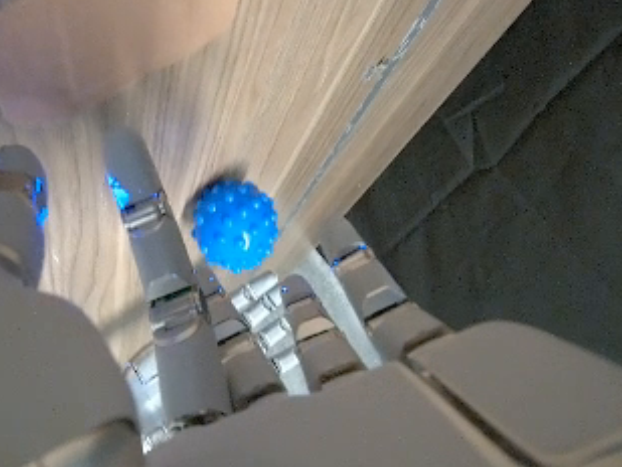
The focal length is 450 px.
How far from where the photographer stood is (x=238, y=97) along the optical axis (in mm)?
251

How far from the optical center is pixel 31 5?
120 mm

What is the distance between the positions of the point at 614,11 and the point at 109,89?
574 millimetres

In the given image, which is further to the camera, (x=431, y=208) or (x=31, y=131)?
(x=431, y=208)

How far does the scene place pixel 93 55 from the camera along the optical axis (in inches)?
5.96

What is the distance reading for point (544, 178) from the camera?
68.9 cm

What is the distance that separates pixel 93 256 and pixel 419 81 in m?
0.367

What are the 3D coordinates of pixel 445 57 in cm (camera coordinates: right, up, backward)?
(12.3, 15.4, -50.7)

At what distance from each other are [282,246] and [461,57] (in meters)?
0.305

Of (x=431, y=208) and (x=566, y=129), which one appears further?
(x=431, y=208)

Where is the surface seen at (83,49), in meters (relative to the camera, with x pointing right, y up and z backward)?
(-0.077, 0.058, -0.146)

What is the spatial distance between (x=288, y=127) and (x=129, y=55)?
18.3 cm

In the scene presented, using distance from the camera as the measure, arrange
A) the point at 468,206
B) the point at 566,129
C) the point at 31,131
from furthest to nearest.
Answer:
1. the point at 468,206
2. the point at 566,129
3. the point at 31,131

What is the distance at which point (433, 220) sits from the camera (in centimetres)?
82.9

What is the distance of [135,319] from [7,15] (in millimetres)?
363

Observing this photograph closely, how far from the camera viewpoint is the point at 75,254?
243mm

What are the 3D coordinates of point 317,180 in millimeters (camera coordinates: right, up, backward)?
(1, 52, -525)

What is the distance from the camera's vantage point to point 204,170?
0.288 metres

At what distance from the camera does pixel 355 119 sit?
0.447 metres

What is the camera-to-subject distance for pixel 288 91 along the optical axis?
0.961 feet

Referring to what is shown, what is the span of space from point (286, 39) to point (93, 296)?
0.210 m

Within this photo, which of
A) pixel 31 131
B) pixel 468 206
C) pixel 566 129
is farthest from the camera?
pixel 468 206
